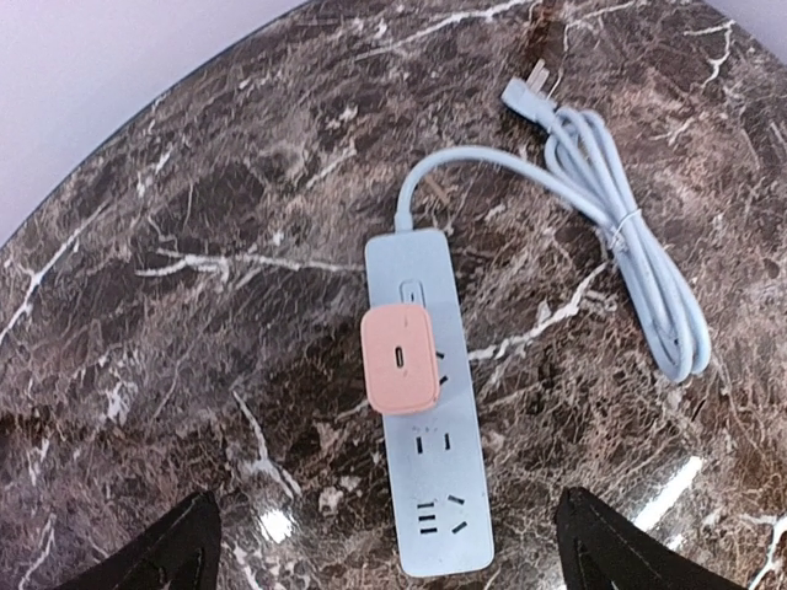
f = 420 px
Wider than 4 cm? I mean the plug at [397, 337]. nope
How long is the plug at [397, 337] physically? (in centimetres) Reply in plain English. 4.3 cm, roughly.
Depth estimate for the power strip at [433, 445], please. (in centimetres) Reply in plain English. Close to 18.5 cm.
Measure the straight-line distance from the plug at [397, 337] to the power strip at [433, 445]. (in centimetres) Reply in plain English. The distance is about 6.1 cm.
